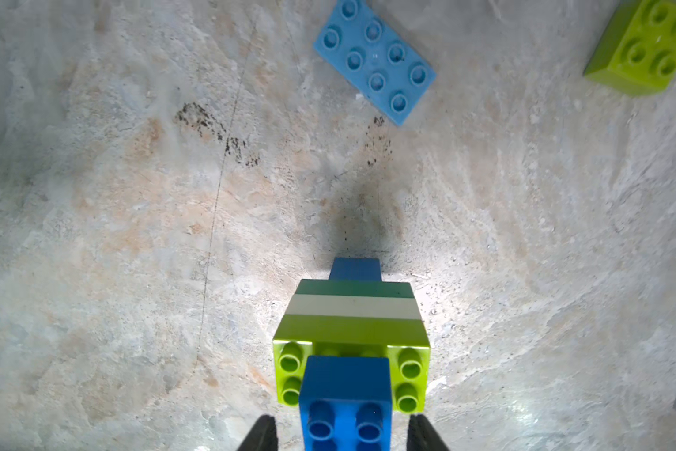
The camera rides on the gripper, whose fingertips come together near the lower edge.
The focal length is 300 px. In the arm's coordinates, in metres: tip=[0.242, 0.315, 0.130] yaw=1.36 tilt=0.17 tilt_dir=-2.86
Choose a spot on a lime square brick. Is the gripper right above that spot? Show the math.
Lime square brick: pixel (645, 48)
Where the gripper would land: (341, 416)
Error right in the image ≈ 0.140 m
Error up in the image ≈ 0.127 m
Image right, in the arm's axes = (cos(yaw), sin(yaw)) = (cos(1.36), sin(1.36)) = (0.209, 0.978)
Image up, in the arm's axes = (-sin(yaw), cos(yaw)) = (-0.978, 0.209)
Move = error right * image right + error up * image up = 0.140 * (0.209, 0.978) + 0.127 * (-0.978, 0.209) = (-0.095, 0.163) m
New position = tip + move = (0.242, 0.315) + (-0.095, 0.163) = (0.147, 0.478) m
Length of the move = sqrt((-0.095)^2 + 0.163^2) = 0.189 m
Lined up (within 0.02 m)? 0.189 >= 0.02, so no
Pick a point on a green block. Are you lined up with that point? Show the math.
Green block: pixel (349, 321)
Where the gripper would land: (341, 416)
Error right in the image ≈ 0.000 m
Error up in the image ≈ 0.013 m
Image right, in the arm's axes = (cos(yaw), sin(yaw)) = (cos(1.36), sin(1.36)) = (0.209, 0.978)
Image up, in the arm's axes = (-sin(yaw), cos(yaw)) = (-0.978, 0.209)
Move = error right * image right + error up * image up = 0.000 * (0.209, 0.978) + 0.013 * (-0.978, 0.209) = (-0.013, 0.003) m
New position = tip + move = (0.242, 0.315) + (-0.013, 0.003) = (0.229, 0.318) m
Length of the move = sqrt((-0.013)^2 + 0.003^2) = 0.013 m
Lined up (within 0.02 m)? 0.013 < 0.02, so yes
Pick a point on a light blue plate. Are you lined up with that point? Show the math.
Light blue plate: pixel (375, 59)
Where the gripper would land: (341, 416)
Error right in the image ≈ 0.008 m
Error up in the image ≈ 0.125 m
Image right, in the arm's axes = (cos(yaw), sin(yaw)) = (cos(1.36), sin(1.36)) = (0.209, 0.978)
Image up, in the arm's axes = (-sin(yaw), cos(yaw)) = (-0.978, 0.209)
Move = error right * image right + error up * image up = 0.008 * (0.209, 0.978) + 0.125 * (-0.978, 0.209) = (-0.121, 0.034) m
New position = tip + move = (0.242, 0.315) + (-0.121, 0.034) = (0.121, 0.349) m
Length of the move = sqrt((-0.121)^2 + 0.034^2) = 0.126 m
Lined up (within 0.02 m)? 0.126 >= 0.02, so no
